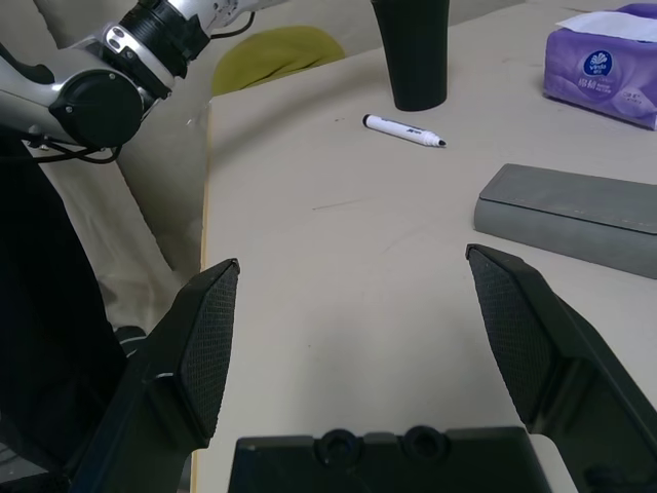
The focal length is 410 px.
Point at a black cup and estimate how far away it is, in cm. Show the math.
Location: (414, 26)
Opposite edges: (386, 55), (447, 55)
Apparent span = 447 - 386 = 61 px
True span ≈ 6.6 cm
Distance from the camera = focal length · true span / apparent span = 410 · 6.6 / 61 = 44.4 cm
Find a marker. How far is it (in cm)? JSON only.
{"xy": [414, 134], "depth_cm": 41.3}
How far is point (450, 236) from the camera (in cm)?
29.4
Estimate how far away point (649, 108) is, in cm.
32.7
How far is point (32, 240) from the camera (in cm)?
57.9
